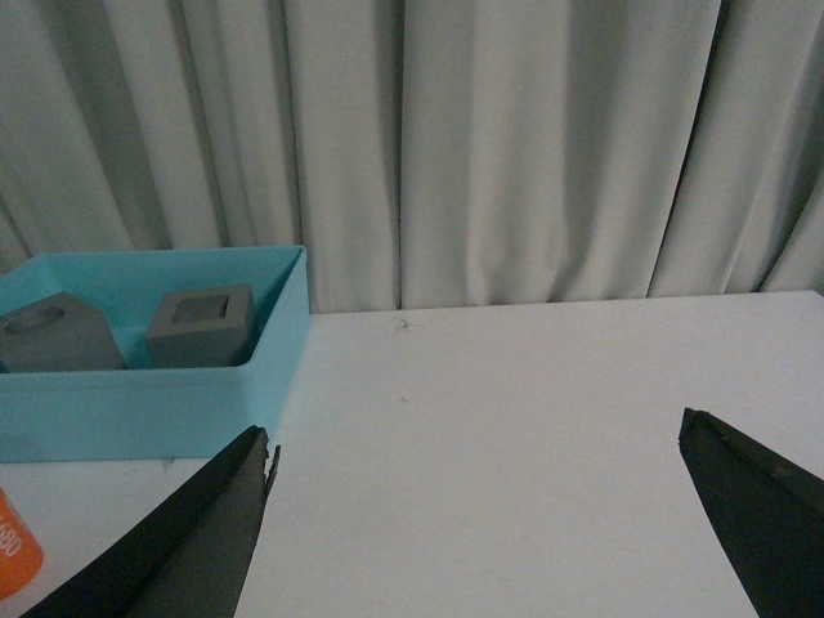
**In which direction and by how much should the end effector translate sideways to align with the orange cylinder seen at 21,554? (in inches)**
Around 11 in to the left.

**Which direction along the image's vertical axis must the gripper shift to point at the orange cylinder seen at 21,554?**
Needs to go down.

**Report fingertip-to-square-recess cube seen at 201,327 range. (in inches)**
The square-recess cube seen at 201,327 is 17 in away.

**If we only count the gripper's forward direction, how far is the orange cylinder seen at 21,554 from the fingertips? (in inches)**
6 in more.

